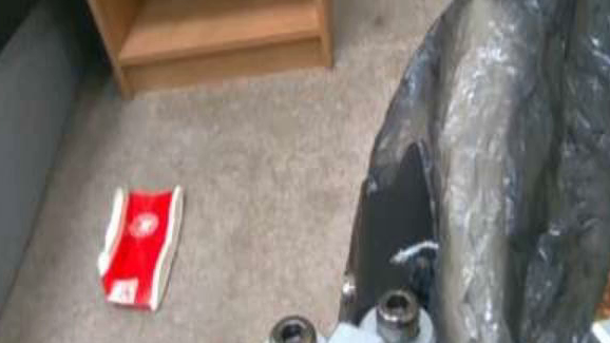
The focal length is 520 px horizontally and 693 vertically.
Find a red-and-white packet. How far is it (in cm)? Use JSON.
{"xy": [144, 227], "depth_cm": 74.3}
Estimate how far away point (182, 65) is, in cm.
94.2
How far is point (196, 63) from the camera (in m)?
0.941
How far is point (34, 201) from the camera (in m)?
0.794
